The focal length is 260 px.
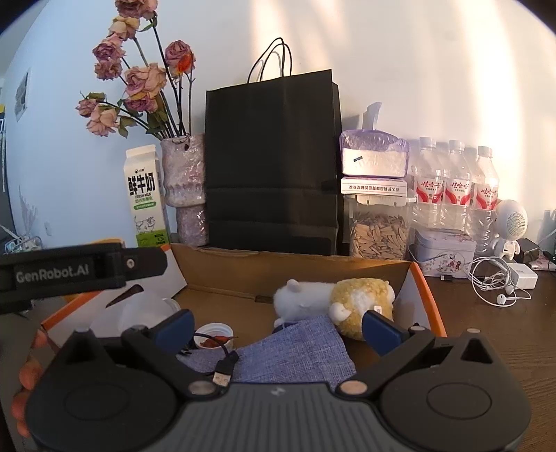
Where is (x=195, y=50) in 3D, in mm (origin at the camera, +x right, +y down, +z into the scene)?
(-209, -502, 476)

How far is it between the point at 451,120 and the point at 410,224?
24.9 cm

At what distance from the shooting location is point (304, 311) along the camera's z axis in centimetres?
24.4

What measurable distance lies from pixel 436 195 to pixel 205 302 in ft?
1.40

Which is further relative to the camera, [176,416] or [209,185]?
[209,185]

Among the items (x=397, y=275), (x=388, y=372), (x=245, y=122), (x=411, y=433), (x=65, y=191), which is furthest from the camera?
(x=65, y=191)

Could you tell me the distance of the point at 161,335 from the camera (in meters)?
0.09

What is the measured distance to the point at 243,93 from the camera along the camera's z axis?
40.3cm

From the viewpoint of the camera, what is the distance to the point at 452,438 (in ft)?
0.10

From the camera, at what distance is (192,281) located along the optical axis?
36.5 cm

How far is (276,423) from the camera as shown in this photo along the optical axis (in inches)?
1.73

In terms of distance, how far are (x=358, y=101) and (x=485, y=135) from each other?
27.7cm

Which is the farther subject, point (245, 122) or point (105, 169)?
point (105, 169)

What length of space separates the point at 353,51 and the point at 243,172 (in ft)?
1.12

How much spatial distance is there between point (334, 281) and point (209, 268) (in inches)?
6.62

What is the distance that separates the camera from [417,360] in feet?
0.23

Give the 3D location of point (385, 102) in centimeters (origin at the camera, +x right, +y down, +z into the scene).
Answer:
(20.7, -28.9, 41.2)

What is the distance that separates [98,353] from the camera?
2.38 inches

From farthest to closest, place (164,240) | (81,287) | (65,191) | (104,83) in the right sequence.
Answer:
(65,191)
(104,83)
(164,240)
(81,287)

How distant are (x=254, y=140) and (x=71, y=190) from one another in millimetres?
973

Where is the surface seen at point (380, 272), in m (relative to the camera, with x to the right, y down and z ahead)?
(0.114, 0.024, 0.276)

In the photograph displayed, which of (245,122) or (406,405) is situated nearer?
(406,405)

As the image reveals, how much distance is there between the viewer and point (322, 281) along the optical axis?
29.9 centimetres
